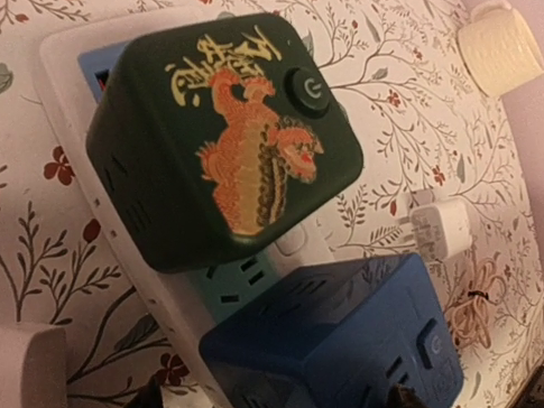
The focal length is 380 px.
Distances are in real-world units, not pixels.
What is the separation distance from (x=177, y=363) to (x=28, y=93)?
0.132 m

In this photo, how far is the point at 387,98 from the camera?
28.2cm

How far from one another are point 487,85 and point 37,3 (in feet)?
1.525

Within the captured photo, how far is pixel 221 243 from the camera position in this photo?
3.03 inches

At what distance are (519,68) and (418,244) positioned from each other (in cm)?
28.8

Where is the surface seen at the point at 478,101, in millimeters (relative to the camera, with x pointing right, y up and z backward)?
(248, 125, -404)

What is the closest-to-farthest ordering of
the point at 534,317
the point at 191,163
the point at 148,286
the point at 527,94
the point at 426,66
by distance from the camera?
the point at 191,163, the point at 148,286, the point at 426,66, the point at 534,317, the point at 527,94

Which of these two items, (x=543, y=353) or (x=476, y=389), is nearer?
(x=476, y=389)

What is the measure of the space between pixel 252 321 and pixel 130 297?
58 millimetres

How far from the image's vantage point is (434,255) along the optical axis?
0.811ft

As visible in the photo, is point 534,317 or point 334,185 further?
point 534,317

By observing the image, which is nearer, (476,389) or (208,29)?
(208,29)

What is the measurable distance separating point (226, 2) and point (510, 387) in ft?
1.469

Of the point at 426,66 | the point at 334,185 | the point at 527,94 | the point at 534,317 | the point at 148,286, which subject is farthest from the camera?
the point at 527,94

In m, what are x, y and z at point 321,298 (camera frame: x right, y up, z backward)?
(0.015, -0.028, -0.110)

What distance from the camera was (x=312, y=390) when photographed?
0.263 feet

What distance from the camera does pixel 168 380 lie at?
5.71 inches

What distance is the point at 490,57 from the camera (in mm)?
380

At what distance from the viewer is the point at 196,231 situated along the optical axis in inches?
3.18

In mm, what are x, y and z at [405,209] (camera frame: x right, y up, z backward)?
(95, -3, -262)

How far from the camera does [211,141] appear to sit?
0.079 m

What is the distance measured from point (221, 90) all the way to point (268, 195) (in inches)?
1.02

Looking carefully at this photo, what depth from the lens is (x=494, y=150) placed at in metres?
0.399
